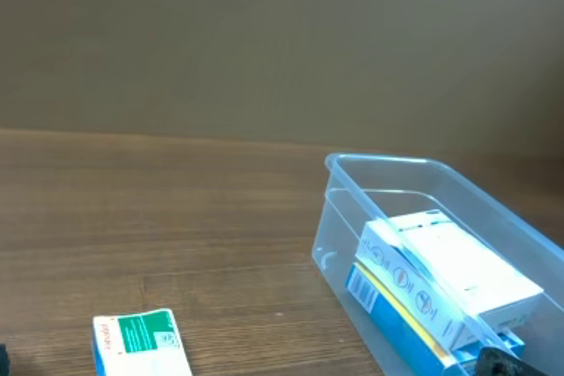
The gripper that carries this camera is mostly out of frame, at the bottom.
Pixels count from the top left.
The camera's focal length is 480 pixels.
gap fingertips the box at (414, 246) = 0.255 m
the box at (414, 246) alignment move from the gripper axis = right by 0.115 m, down by 0.097 m
